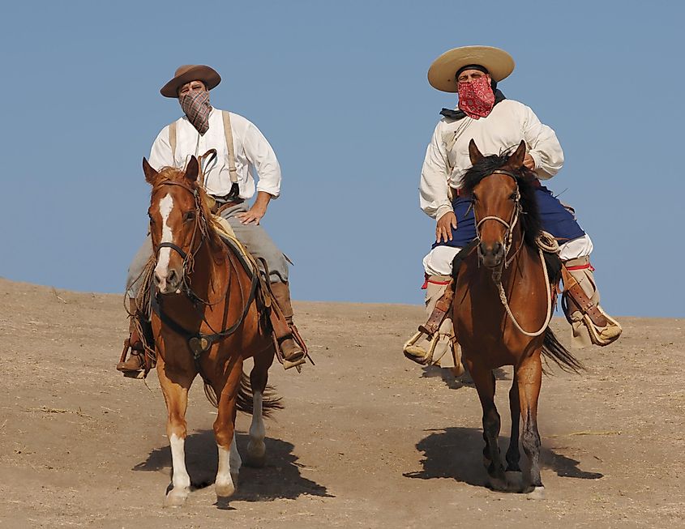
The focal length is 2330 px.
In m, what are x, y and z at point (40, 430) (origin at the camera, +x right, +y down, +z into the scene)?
(-2.57, 1.41, 19.83)

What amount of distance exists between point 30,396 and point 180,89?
4.53 metres

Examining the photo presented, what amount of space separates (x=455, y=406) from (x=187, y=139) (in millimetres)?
7651

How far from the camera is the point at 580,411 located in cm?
2441

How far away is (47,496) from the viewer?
16.3 meters

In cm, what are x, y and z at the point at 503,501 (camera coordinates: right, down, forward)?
(115, 170, 1664)

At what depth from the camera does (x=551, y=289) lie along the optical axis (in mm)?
18125

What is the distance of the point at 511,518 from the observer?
15492 mm

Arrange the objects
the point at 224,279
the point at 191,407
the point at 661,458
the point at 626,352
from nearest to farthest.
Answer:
1. the point at 224,279
2. the point at 661,458
3. the point at 191,407
4. the point at 626,352

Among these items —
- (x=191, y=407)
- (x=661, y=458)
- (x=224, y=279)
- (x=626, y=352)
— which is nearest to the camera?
(x=224, y=279)

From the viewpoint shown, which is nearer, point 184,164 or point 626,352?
point 184,164

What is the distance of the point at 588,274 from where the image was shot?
18.8 m

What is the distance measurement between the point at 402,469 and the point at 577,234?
2.48 m

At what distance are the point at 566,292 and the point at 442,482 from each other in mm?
1852

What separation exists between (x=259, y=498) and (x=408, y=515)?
1.39 meters

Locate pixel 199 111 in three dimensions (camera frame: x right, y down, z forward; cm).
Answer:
(-112, -120, 1827)

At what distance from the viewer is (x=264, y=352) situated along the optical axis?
1937cm

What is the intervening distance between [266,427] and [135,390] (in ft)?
8.57

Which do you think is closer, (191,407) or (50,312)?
(191,407)

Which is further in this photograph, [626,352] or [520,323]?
[626,352]

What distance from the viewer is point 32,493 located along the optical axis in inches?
644

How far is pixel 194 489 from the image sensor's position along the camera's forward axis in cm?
1720

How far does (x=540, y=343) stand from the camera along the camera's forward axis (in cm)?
1739
